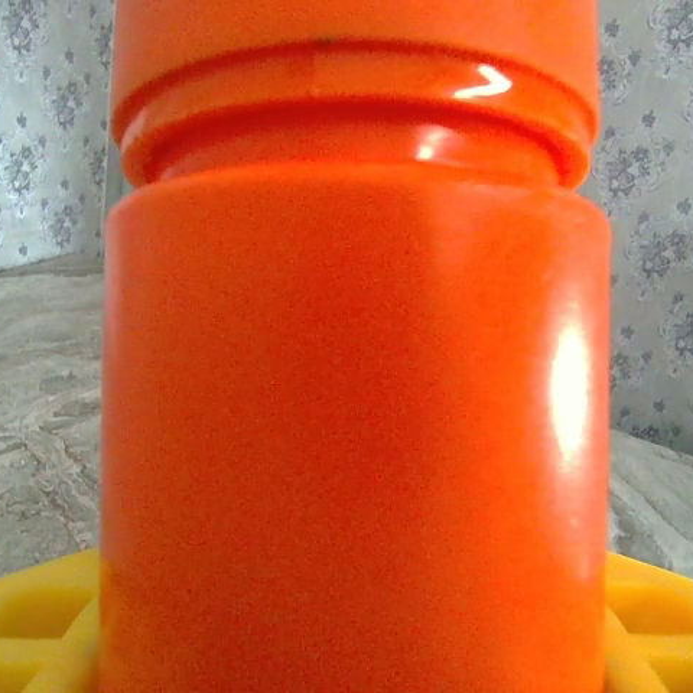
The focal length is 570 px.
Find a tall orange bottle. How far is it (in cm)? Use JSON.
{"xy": [358, 259], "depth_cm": 4.2}
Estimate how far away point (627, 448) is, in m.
0.515
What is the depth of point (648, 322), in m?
0.565
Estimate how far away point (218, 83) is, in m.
0.045
